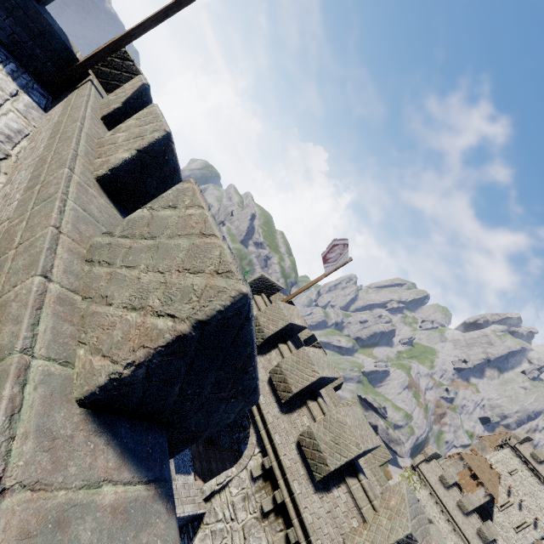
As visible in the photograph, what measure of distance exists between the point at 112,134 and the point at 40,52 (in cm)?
427

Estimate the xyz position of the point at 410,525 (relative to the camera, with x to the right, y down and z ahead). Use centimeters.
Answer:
(356, 654, 701)

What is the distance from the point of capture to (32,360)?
1228mm

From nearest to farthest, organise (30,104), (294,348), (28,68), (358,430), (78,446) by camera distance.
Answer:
1. (78,446)
2. (30,104)
3. (28,68)
4. (358,430)
5. (294,348)

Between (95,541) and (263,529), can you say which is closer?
(95,541)

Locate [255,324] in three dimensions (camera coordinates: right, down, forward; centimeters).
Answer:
(-75, 235, 1223)

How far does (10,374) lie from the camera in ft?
3.68

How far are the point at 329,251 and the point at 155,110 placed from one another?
31.4 ft

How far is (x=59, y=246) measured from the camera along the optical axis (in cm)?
183

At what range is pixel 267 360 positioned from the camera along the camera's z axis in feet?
37.7

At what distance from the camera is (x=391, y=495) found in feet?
26.0

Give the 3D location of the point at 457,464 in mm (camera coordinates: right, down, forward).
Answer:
(31580, 32736, 46250)

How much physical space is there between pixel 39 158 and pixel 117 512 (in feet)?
12.4

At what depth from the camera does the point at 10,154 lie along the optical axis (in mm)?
3654

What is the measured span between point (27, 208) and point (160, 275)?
1679 millimetres

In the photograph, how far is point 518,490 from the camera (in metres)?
43.7

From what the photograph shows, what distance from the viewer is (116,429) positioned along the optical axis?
4.63ft

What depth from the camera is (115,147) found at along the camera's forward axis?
130 inches

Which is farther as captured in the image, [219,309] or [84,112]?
[84,112]

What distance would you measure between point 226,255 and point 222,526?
11809 millimetres

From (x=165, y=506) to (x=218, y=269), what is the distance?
1260 mm

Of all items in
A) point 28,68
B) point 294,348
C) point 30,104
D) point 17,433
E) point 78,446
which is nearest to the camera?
point 17,433

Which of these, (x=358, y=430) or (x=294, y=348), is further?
(x=294, y=348)
